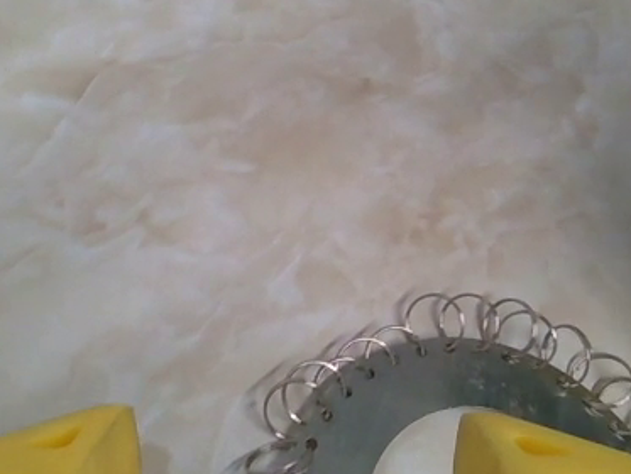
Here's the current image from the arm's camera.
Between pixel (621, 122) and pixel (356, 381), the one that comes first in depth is pixel (356, 381).
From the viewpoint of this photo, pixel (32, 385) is 23.4 cm away.
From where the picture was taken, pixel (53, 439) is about 8.1 cm away.
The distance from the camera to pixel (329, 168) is 30.6 cm.
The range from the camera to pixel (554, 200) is 31.3 cm.
